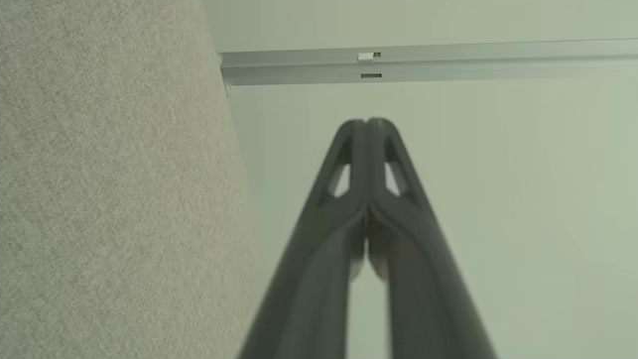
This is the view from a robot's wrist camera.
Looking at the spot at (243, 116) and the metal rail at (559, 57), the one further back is the spot at (243, 116).
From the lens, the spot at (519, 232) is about 92.1 centimetres away.
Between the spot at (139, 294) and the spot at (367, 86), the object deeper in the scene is the spot at (367, 86).
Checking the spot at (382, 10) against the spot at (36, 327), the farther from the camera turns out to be the spot at (382, 10).
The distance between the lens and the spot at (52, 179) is 20.3 centimetres.
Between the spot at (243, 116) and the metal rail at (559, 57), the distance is 51.3 centimetres.
